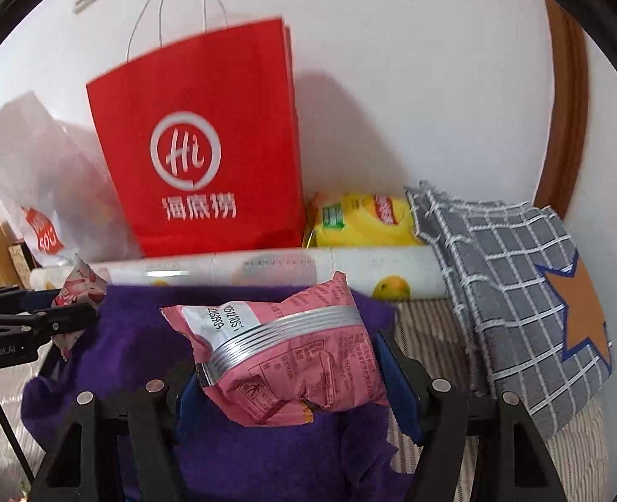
In terms of distance to the camera, between the long white printed roll at pixel (x=259, y=268) and the crumpled pink snack bag at pixel (x=302, y=353) the larger belongs to the long white printed roll.
In camera coordinates, the grey checked cloth at pixel (x=509, y=285) has a depth of 8.7 inches.
The distance from the camera to the purple cloth at pixel (x=259, y=471) comes out to 5.2 inches.
The distance of the long white printed roll at pixel (x=259, y=268) from the purple cloth at pixel (x=259, y=471) is about 7.2 inches.
